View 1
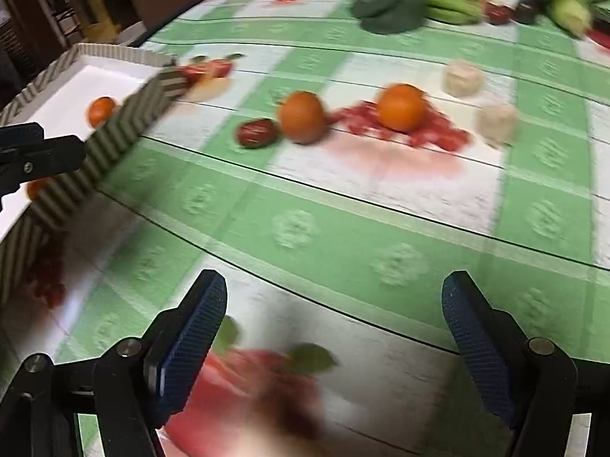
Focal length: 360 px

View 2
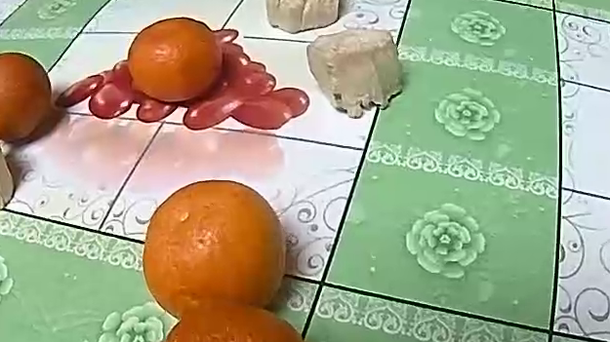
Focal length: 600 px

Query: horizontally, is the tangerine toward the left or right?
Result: left
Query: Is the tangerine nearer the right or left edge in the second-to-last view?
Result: right
